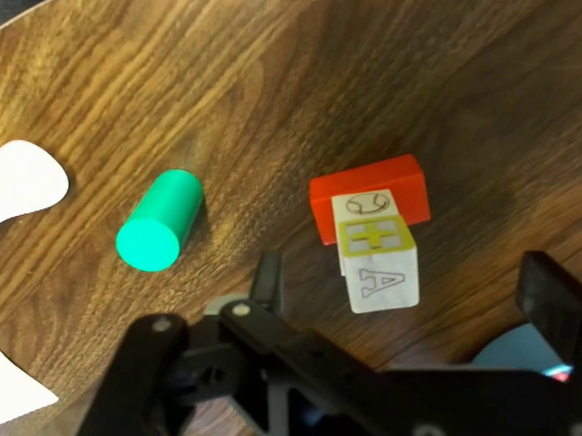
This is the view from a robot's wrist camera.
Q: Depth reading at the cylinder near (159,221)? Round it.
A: 20 centimeters.
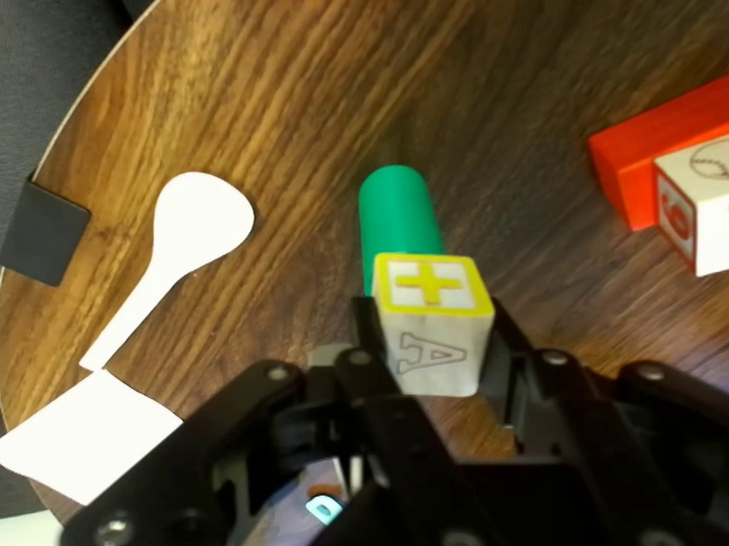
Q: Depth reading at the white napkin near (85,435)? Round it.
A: 32 centimeters.
